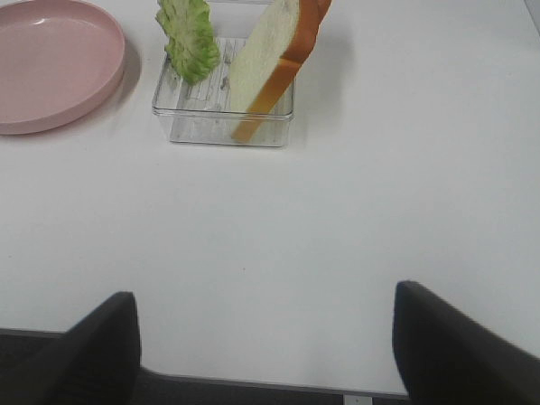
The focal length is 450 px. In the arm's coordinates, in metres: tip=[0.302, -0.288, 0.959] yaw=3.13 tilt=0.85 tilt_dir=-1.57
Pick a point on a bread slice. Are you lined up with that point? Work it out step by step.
Bread slice: pixel (281, 42)
Spot straight below the gripper: (256, 398)
Offset right in the picture ~ 0.022 m
Offset up in the picture ~ 0.269 m
Picture right, in the arm's axes = (cos(yaw), sin(yaw)) = (cos(3.13), sin(3.13)) = (-1.000, 0.012)
Picture up, in the arm's axes = (-sin(yaw), cos(yaw)) = (-0.012, -1.000)
Move = offset right * picture right + offset up * picture up = 0.022 * (-1.000, 0.012) + 0.269 * (-0.012, -1.000) = (-0.025, -0.269) m
New position = tip + move = (0.302, -0.288) + (-0.025, -0.269) = (0.277, -0.557) m
Distance to move = sqrt((-0.025)**2 + (-0.269)**2) = 0.270 m
Lined up (within 0.02 m)? 0.270 >= 0.02, so no
